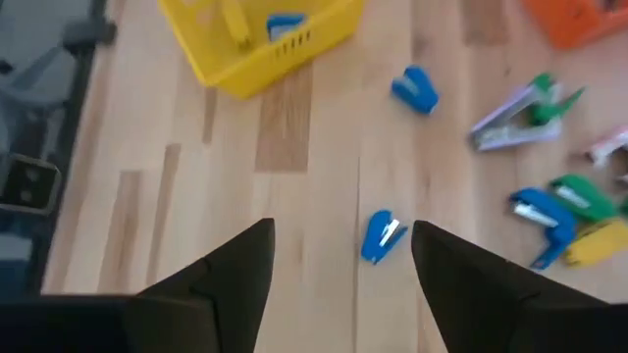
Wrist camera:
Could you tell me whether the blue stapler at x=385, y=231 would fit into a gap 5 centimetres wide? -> Yep
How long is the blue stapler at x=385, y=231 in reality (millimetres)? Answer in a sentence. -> The length of the blue stapler at x=385, y=231 is about 36 millimetres.
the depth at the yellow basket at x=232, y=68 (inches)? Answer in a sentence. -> Along the camera's viewing axis, the yellow basket at x=232, y=68 is 9 inches out.
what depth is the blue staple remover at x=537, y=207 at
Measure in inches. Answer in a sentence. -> The blue staple remover at x=537, y=207 has a depth from the camera of 9 inches.
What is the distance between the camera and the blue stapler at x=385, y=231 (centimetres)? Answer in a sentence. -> The distance from the camera to the blue stapler at x=385, y=231 is 23 centimetres.
